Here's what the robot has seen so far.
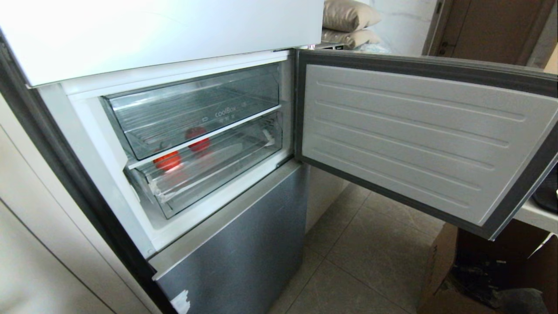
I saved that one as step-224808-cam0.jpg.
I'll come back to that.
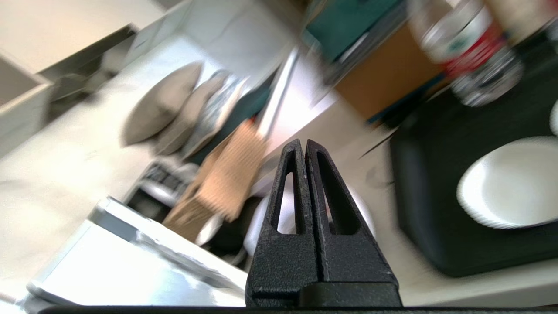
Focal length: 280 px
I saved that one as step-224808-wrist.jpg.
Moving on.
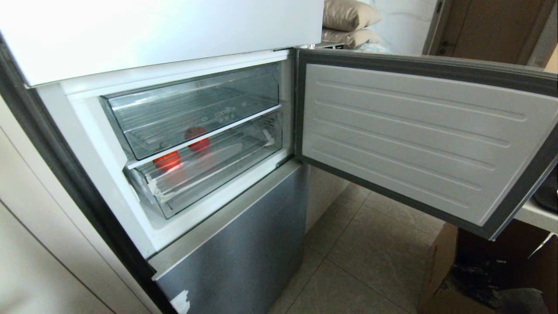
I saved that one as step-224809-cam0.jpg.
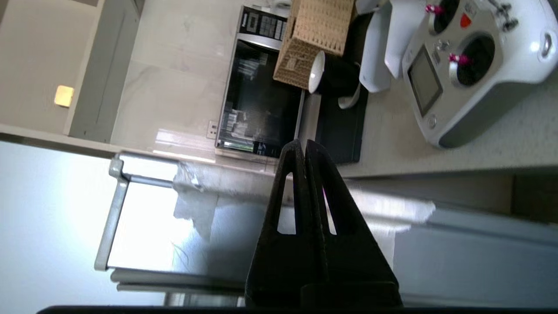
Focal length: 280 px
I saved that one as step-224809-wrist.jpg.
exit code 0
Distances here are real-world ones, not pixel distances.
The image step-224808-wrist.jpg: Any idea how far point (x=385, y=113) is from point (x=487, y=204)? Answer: Looks like 28.3cm.
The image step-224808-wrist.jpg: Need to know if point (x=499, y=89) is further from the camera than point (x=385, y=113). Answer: No.
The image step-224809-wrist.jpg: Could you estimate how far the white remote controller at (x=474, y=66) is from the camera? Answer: I'd say 30.5cm.
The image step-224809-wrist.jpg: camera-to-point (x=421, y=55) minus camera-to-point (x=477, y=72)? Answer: Roughly 8.6cm farther from the camera.
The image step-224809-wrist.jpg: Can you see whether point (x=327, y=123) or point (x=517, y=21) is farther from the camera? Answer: My answer is point (x=327, y=123).
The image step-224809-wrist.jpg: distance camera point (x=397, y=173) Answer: About 46.6cm from the camera.
